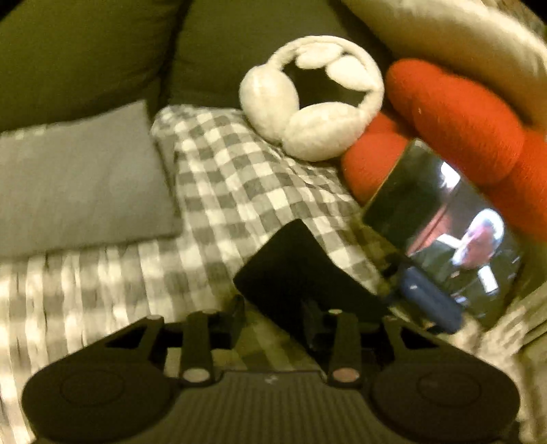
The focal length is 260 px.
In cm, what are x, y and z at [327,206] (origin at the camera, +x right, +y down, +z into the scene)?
(5.6, -3.4, 24.5)

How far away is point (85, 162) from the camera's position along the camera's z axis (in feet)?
0.485

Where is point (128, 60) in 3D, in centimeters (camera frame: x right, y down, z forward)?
(-16.2, -20.5, 20.3)

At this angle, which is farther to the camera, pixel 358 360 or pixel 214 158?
pixel 214 158

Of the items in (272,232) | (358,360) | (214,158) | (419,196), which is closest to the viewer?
(358,360)

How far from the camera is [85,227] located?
133 millimetres

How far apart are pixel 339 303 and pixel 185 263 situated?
0.110 m

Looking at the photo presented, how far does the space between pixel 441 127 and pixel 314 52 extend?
176 millimetres

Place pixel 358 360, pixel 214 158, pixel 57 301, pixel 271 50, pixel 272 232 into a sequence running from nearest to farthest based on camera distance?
pixel 358 360 → pixel 57 301 → pixel 272 232 → pixel 214 158 → pixel 271 50

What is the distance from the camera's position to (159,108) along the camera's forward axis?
0.305 metres

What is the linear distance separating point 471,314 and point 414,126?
220mm

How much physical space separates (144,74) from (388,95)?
317mm

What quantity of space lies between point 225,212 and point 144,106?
0.414 feet

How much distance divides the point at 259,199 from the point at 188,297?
0.347ft

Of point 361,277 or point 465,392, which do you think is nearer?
point 465,392

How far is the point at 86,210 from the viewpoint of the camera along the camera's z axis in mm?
132

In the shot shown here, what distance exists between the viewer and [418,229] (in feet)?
0.521

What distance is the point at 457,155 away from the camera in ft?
0.648

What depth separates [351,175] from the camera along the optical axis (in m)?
0.270

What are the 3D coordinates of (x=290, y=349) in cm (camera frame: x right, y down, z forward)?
(1.3, 7.0, 15.7)

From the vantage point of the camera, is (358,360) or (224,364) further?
(224,364)

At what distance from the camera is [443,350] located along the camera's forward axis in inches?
2.46

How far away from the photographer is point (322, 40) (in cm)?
24.4
